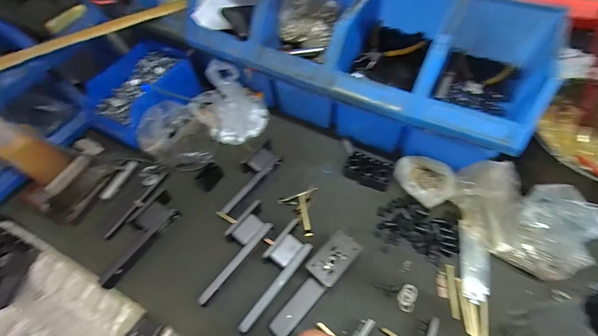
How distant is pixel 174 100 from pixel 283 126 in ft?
0.804

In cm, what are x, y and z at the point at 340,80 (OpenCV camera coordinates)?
(6.9, -14.4, 47.7)

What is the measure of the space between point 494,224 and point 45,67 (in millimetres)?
872

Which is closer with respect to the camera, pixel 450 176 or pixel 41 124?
pixel 450 176

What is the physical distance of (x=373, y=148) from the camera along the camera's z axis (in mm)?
637

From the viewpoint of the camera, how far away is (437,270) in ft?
1.598

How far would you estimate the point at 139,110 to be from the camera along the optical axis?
62.3 cm

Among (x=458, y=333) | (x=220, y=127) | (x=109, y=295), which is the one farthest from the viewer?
(x=220, y=127)

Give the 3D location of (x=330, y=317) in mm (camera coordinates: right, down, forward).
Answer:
(50, 236, 459)

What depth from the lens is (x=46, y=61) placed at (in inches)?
22.23

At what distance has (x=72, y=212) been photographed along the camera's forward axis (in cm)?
58.1

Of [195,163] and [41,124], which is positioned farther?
[41,124]

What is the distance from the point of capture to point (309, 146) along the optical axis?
2.176ft

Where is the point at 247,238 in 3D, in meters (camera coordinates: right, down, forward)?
(-0.090, 0.125, 0.512)

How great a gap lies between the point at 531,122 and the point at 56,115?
969 millimetres

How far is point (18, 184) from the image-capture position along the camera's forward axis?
2.007 feet

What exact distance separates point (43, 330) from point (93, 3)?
0.690m

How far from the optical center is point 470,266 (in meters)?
0.484

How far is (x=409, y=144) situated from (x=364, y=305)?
1.042 feet

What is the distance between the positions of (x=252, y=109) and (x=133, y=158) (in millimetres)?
283

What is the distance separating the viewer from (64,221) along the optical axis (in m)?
0.581

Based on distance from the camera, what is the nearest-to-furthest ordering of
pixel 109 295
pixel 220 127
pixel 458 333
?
pixel 458 333
pixel 109 295
pixel 220 127
